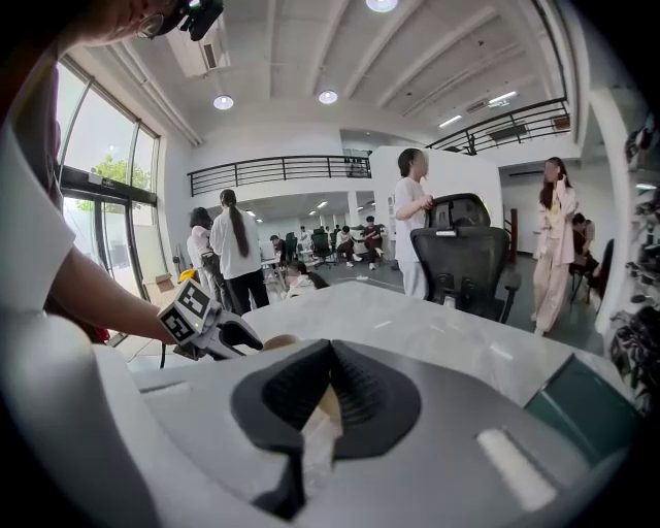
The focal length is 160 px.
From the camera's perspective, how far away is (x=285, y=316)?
59.7 centimetres

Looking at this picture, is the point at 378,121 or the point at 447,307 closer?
the point at 447,307

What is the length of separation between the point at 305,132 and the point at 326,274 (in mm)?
4944

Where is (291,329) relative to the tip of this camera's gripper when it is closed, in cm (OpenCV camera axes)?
(-12.6, 17.5, 39.3)

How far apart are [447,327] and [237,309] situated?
1923 millimetres

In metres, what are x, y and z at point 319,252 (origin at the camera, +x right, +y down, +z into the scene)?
(-0.346, -0.338, 4.820)

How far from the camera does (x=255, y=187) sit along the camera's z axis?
14.092 ft

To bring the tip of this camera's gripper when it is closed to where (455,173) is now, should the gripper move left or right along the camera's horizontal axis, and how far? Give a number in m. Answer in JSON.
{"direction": "right", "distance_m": 2.649}

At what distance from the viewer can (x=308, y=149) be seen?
461.1 cm

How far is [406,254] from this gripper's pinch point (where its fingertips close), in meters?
1.14

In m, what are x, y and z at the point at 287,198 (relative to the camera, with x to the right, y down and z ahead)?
(-1.478, -2.215, 5.016)

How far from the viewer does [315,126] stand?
4500mm

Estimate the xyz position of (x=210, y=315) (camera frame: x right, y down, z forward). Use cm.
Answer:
(-21.7, 9.5, 23.5)

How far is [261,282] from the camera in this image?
1762 millimetres

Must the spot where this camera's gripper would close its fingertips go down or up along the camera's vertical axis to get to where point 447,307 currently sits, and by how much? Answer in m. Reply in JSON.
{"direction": "down", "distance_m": 0.113}

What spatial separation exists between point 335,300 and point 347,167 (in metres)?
5.76

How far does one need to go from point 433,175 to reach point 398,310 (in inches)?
155.84

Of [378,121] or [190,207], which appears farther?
[378,121]

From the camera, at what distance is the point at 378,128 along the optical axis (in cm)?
511.5

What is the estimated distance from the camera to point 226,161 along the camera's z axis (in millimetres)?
3918

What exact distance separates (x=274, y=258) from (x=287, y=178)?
354.7 cm

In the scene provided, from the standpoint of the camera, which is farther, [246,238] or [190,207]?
[190,207]

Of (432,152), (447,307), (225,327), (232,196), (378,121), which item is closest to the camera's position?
(225,327)

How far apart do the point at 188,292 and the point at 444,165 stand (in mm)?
4311

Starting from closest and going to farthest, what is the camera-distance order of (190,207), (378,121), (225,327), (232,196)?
(225,327) < (232,196) < (190,207) < (378,121)

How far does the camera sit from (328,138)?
15.516 feet

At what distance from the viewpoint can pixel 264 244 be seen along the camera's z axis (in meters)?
2.13
